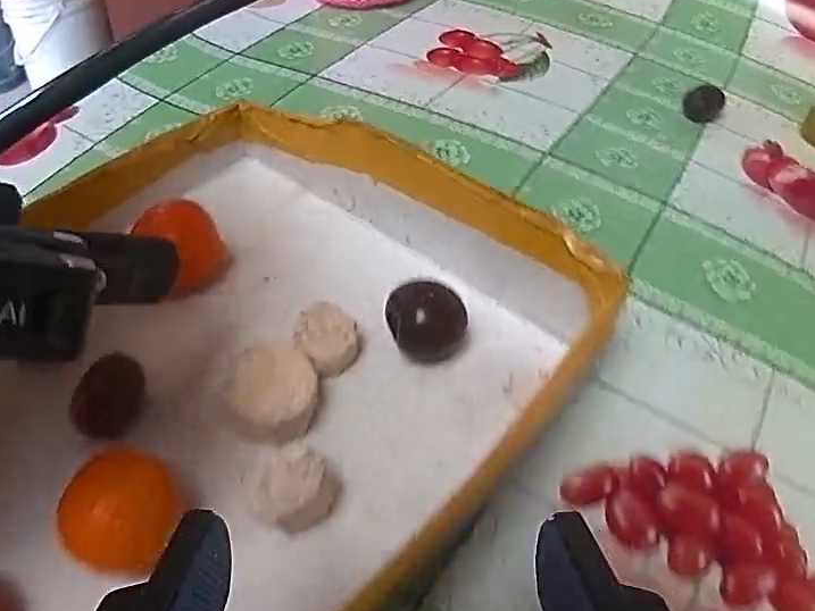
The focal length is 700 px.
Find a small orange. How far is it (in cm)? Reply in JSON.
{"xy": [118, 507], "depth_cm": 16.7}
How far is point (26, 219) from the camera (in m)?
0.234
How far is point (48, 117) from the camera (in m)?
0.340
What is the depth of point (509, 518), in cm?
19.5
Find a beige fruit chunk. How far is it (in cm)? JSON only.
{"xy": [269, 399], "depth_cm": 20.5}
